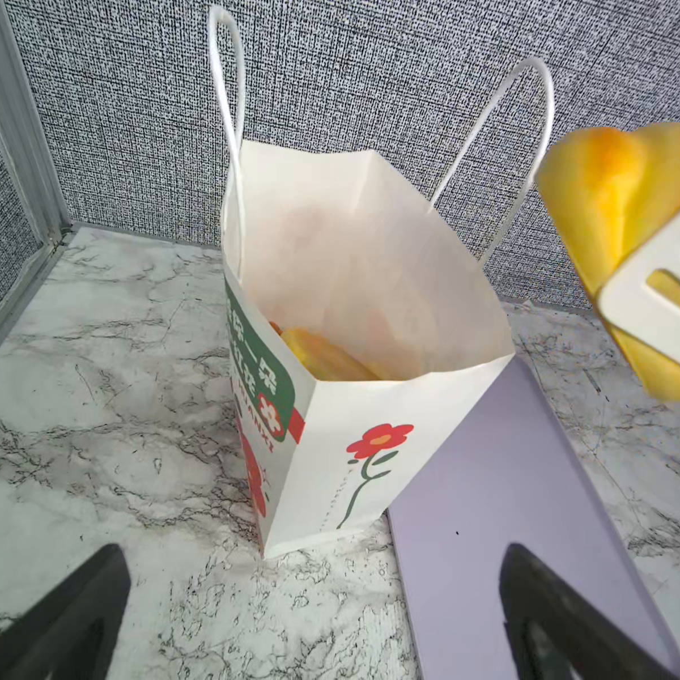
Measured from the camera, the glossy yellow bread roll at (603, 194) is 11 centimetres away.
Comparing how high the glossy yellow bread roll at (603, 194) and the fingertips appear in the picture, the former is higher.
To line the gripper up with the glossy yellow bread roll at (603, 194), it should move 9 centimetres right and 8 centimetres up.
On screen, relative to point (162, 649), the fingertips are higher.
